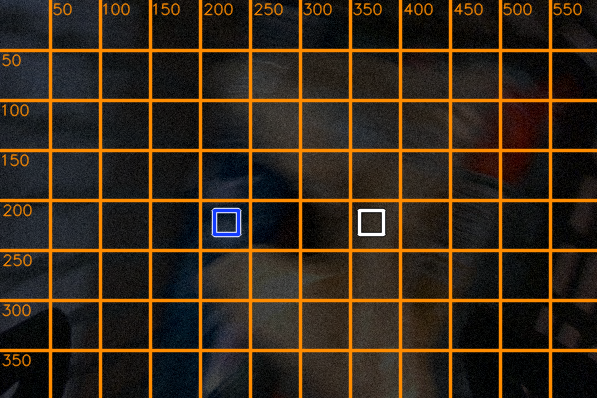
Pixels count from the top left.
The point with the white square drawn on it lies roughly 94 mm from the fingertips.
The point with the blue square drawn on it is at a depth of 206 mm.
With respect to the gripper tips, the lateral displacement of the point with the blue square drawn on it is 31 mm to the left.
